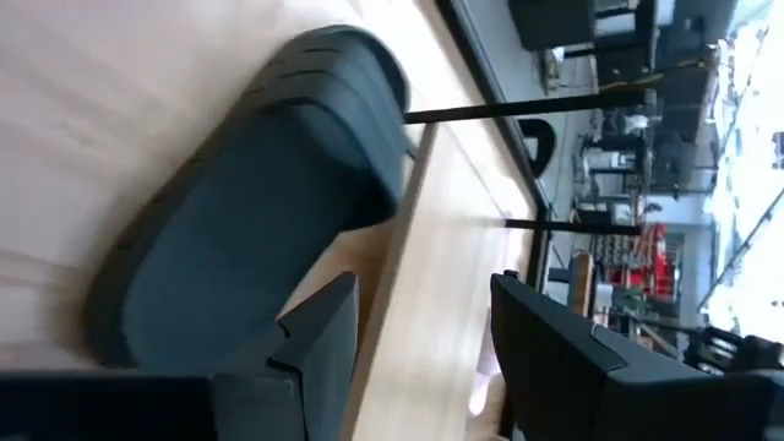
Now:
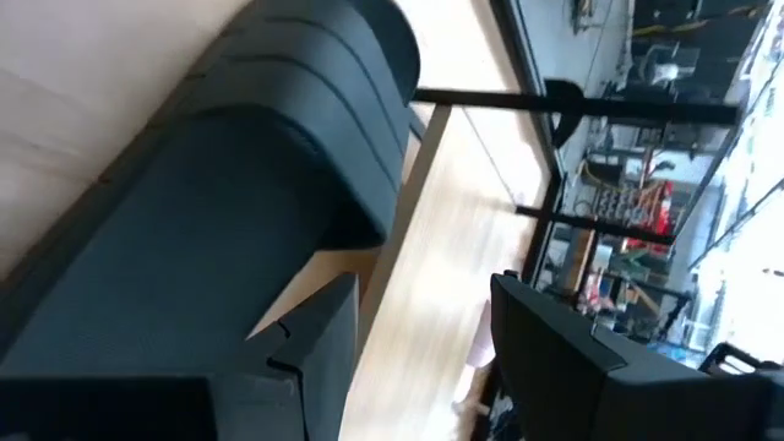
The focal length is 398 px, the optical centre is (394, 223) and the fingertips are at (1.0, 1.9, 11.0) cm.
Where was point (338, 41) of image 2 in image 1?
[355, 64]
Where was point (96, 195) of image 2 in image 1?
[185, 173]
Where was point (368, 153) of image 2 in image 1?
[383, 143]
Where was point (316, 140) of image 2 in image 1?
[348, 125]
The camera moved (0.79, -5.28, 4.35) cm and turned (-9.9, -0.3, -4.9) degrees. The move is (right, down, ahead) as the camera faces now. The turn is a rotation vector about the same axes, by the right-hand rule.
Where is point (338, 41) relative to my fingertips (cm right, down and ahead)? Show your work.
In image 1: (355, 64)
Lens distortion: small
Without the rotation = (355, 64) rotated by (9.9, 0.3, 4.9) degrees = (372, -25)
Parallax in y = -25 - 41 = -66 px
Pixels from centre = -25 - 223 = -248 px
Depth = (focal length * move down - pixels from centre * move ahead) / parallax = (398 * (-5.28) - (-248) * 4.35) / (-66) = (-2101.44 - (-1078.8)) / (-66) = -1022.64 / (-66) = 15.5 cm
Right of the camera = (x - centre x) * depth / focal length = (338 - 394) * 15.5 / 398 = -2.2 cm
Down from the camera = (y - centre y) * depth / focal length = (41 - 223) * 15.5 / 398 = -7.1 cm
From the fingertips = (right, down, depth) - fingertips = (-2.2, -7.1, 15.5) - (1.0, 1.9, 11.0) = (-3.2, -9.0, 4.5) cm
Between the fingers? no
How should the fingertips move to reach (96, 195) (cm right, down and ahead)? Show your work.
In image 1: (185, 173)
Lens distortion: small
Without the rotation = (185, 173) rotated by (9.9, 0.3, 4.9) degrees = (187, 83)
Parallax in y = 83 - 195 = -112 px
Pixels from centre = 83 - 223 = -140 px
Depth = (focal length * move down - pixels from centre * move ahead) / parallax = (398 * (-5.28) - (-140) * 4.35) / (-112) = (-2101.44 - (-609)) / (-112) = -1492.44 / (-112) = 13.3 cm
Right of the camera ≈ -10.1 cm
Down from the camera ≈ -1.0 cm
From the fingertips = (right, down, depth) - fingertips = (-10.1, -1.0, 13.3) - (1.0, 1.9, 11.0) = (-11.1, -2.9, 2.3) cm
Between the fingers? no
